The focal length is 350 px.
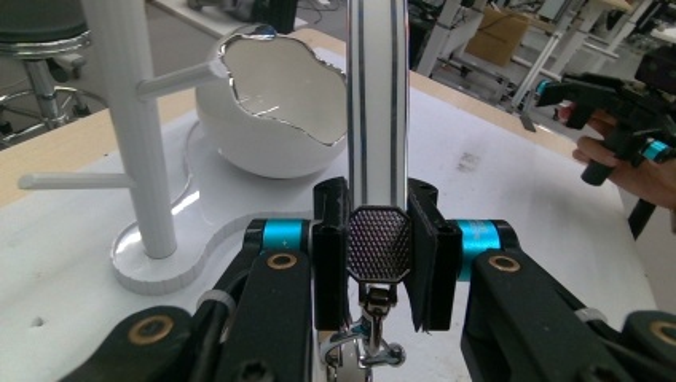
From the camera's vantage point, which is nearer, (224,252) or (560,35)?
(224,252)

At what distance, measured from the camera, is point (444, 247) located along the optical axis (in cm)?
7.0

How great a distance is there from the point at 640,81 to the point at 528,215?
6.71 inches

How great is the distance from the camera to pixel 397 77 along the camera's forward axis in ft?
0.29

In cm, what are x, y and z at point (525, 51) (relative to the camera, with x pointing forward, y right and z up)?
(304.4, 165.8, 123.7)

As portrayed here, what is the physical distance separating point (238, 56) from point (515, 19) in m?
2.71

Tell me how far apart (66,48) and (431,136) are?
33.31 inches

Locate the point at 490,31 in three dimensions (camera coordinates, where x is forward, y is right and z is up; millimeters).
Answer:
(2436, 1078, 1137)

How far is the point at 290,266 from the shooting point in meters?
0.07

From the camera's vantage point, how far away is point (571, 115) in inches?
14.62

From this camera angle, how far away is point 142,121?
158mm

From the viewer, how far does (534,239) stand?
0.36 metres

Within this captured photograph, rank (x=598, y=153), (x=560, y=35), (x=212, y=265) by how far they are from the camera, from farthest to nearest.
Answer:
(x=560, y=35) → (x=598, y=153) → (x=212, y=265)

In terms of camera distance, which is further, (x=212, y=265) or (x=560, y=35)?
(x=560, y=35)

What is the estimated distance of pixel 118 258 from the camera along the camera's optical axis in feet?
0.73

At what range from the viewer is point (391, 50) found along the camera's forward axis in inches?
3.58

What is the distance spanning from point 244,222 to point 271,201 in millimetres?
28
